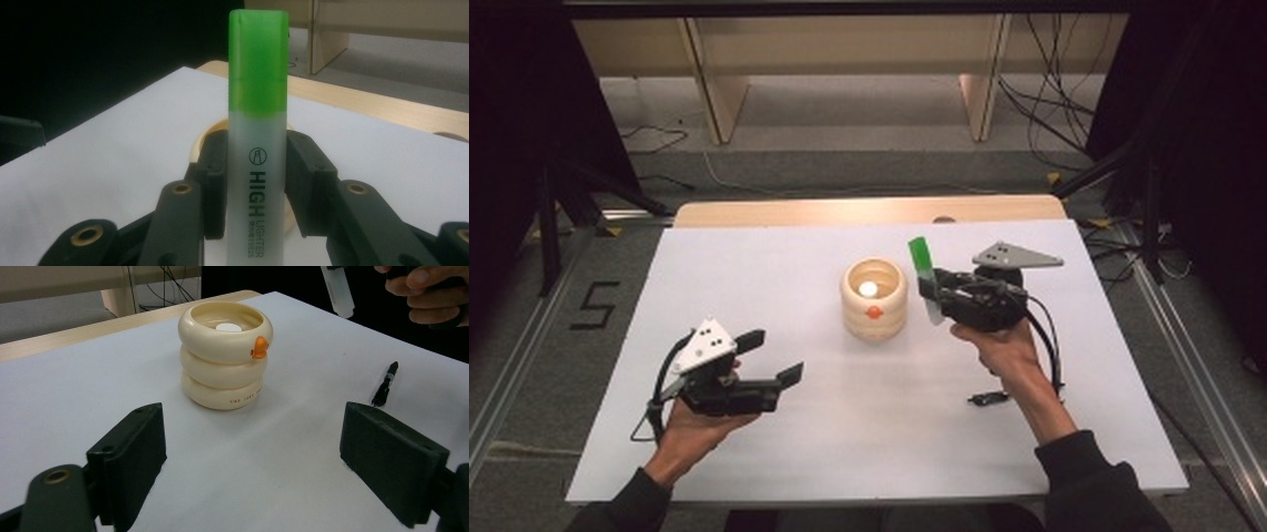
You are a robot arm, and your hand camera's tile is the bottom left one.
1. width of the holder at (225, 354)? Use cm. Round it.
9
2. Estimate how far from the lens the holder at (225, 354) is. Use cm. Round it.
23
